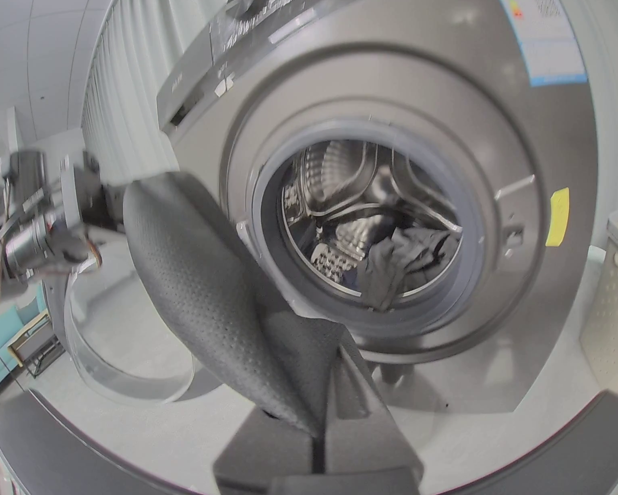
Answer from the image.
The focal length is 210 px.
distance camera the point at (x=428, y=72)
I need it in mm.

128 mm

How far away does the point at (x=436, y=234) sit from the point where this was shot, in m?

0.425 m

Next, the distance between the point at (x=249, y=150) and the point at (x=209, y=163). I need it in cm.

9.0 cm

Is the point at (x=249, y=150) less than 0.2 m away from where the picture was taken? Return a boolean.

false

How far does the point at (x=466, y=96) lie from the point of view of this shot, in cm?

12.3 cm

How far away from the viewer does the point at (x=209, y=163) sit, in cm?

31.2 cm

